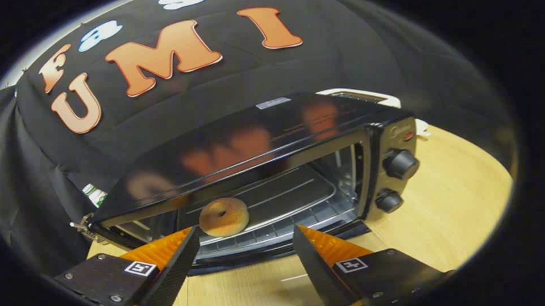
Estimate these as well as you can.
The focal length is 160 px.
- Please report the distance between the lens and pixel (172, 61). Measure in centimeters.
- ~45.1 cm
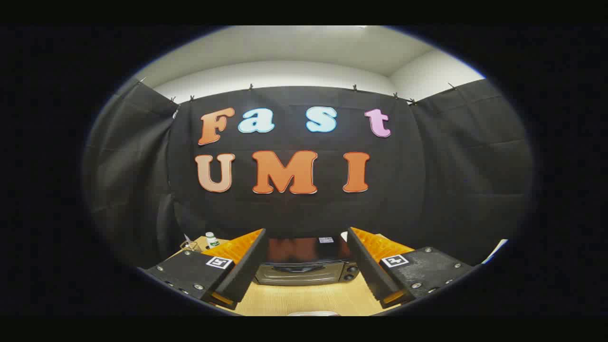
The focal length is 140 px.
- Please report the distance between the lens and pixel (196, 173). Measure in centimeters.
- ~91.4 cm
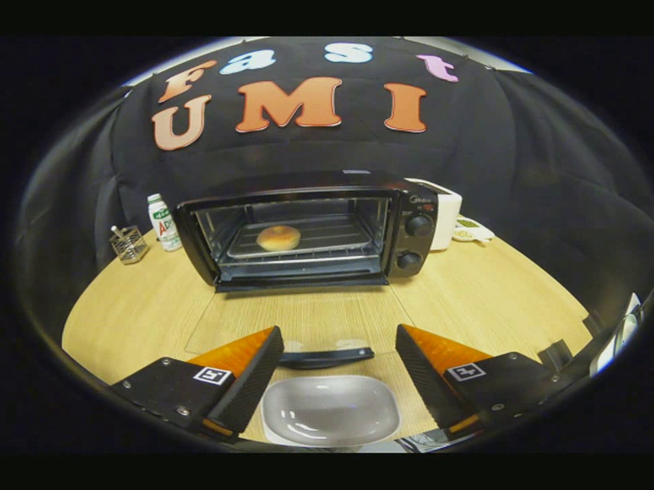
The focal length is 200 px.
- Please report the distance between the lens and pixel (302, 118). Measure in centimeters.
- ~61.5 cm
